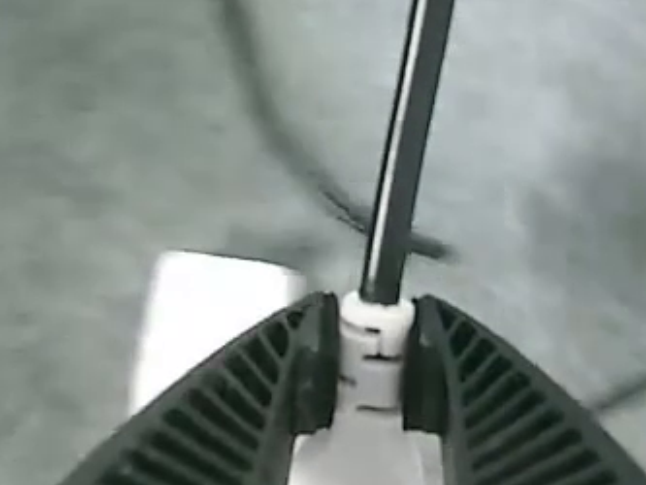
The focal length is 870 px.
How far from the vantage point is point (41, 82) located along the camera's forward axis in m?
0.24

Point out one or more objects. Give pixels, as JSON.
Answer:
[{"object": "white outlet socket", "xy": [204, 323]}]

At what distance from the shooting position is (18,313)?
240 mm

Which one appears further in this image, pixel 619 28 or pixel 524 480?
pixel 619 28

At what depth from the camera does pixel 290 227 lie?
0.23 meters

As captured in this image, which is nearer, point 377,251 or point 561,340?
point 377,251

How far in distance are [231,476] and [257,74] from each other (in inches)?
6.06

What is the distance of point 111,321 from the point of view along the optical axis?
0.24 m

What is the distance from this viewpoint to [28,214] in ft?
0.79

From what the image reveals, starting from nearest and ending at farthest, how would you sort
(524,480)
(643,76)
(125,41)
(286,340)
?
(524,480) < (286,340) < (643,76) < (125,41)

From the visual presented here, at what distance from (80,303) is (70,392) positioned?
0.074ft

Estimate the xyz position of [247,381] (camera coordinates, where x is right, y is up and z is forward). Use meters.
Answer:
(-0.009, -0.017, 0.113)

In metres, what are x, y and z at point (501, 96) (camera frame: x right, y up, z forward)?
(0.046, 0.038, 0.223)

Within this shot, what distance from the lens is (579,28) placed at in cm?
22.1

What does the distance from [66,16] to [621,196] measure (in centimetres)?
15.5

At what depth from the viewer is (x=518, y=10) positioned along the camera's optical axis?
224 mm

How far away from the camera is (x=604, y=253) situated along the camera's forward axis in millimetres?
217

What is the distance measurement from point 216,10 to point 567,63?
9.5 centimetres
